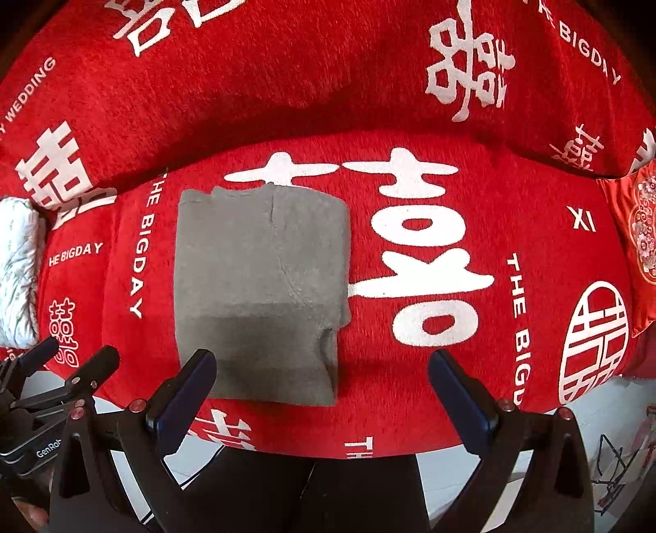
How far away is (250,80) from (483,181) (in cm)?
42.0

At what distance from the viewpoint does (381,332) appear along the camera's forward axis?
33.1 cm

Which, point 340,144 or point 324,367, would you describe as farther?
point 340,144

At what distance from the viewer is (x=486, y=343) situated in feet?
1.018

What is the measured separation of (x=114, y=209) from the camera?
468 millimetres

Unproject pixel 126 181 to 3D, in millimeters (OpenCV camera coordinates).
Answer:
(-480, -236, 444)

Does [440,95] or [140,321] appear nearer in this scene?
[440,95]

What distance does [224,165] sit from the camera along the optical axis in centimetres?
42.4

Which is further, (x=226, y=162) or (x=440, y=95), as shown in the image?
(x=226, y=162)

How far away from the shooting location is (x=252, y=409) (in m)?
0.342

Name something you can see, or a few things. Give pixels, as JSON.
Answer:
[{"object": "red embroidered cushion", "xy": [636, 238]}]

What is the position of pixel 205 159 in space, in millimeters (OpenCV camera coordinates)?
(-241, -244, 437)

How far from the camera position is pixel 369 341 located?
1.086 feet

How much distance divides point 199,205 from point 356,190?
255mm

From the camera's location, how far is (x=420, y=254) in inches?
13.56

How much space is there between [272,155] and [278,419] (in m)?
0.448

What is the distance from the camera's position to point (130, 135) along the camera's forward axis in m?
0.336

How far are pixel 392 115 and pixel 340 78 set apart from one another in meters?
0.113
